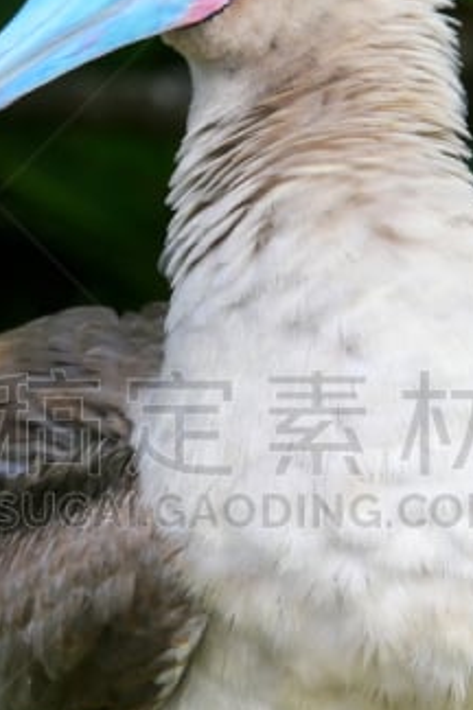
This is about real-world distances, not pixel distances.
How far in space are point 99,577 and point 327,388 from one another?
0.45m

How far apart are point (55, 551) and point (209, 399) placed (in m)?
0.36

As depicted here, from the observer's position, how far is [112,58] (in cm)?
518

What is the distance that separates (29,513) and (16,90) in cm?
64

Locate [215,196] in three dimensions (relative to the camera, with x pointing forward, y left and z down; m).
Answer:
(3.68, 0.03, -0.24)

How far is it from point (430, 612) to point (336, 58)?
93 centimetres

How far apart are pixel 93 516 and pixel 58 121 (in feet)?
6.44

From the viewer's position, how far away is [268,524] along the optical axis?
10.8ft

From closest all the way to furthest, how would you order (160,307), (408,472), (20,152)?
(408,472) → (160,307) → (20,152)

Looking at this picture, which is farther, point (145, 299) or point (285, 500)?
point (145, 299)

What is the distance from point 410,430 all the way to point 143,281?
2.26 m

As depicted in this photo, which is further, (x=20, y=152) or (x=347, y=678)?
(x=20, y=152)

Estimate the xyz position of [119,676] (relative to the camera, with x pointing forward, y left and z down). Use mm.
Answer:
(3456, 165, 451)

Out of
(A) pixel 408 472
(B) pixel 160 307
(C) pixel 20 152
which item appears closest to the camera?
(A) pixel 408 472

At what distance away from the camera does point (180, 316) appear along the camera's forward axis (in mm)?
3592

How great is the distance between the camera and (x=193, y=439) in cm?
339

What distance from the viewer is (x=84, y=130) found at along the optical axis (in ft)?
17.9

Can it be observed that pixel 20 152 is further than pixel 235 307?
Yes

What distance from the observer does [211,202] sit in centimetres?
369

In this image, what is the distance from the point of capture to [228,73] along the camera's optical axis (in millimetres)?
3849

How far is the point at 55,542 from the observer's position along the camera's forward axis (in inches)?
142

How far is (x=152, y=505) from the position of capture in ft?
11.4

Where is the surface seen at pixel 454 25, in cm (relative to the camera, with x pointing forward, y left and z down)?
(398, -35, -53)
